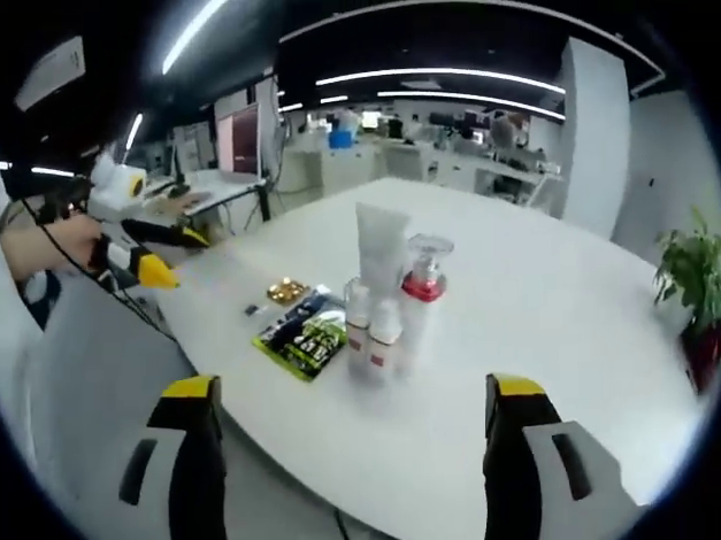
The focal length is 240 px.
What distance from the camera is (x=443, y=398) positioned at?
0.247 metres

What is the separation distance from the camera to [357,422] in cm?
22.7

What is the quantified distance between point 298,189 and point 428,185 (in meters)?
2.836

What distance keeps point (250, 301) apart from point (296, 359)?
0.164 meters

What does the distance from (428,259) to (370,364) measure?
0.129 meters

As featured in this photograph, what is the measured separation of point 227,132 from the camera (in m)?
0.677

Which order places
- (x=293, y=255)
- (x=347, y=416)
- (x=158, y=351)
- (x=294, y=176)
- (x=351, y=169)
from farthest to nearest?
(x=294, y=176), (x=351, y=169), (x=293, y=255), (x=158, y=351), (x=347, y=416)

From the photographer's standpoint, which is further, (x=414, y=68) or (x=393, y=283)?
(x=414, y=68)

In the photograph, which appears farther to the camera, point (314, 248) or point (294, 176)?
point (294, 176)

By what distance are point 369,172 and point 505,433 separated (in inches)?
110.13

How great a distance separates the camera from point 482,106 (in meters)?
3.394

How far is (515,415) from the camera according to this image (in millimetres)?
64

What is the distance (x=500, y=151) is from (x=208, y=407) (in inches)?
168.18

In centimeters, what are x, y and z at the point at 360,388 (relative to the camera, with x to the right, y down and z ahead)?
(0.1, 14.1, 26.4)

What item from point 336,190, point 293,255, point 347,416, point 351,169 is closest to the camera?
point 347,416

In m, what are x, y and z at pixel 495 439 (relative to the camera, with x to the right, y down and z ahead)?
(0.053, 0.065, 0.066)

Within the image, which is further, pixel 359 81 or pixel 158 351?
pixel 359 81

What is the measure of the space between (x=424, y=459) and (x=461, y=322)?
22.0 cm

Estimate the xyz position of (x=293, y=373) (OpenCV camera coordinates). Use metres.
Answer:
(-0.084, 0.132, 0.280)

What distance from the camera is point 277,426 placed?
217 millimetres

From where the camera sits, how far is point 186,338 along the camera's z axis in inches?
12.46

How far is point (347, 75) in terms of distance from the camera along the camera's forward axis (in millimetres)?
3533

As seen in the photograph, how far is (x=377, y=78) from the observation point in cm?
370.0
